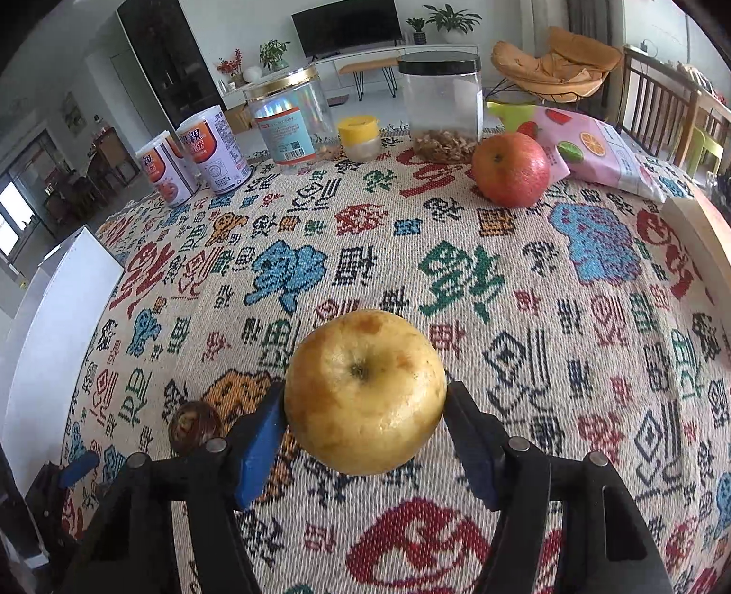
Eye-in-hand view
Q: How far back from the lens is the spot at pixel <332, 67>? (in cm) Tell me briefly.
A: The spot at pixel <332, 67> appears at a camera distance of 190.2 cm.
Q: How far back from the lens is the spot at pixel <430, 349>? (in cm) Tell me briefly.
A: The spot at pixel <430, 349> appears at a camera distance of 10.7 cm.
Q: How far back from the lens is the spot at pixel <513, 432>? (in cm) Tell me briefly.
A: The spot at pixel <513, 432> appears at a camera distance of 12.8 cm.
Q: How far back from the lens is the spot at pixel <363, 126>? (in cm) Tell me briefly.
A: The spot at pixel <363, 126> appears at a camera distance of 27.9 cm.
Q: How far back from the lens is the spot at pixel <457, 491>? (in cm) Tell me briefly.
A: The spot at pixel <457, 491> appears at a camera distance of 11.8 cm.
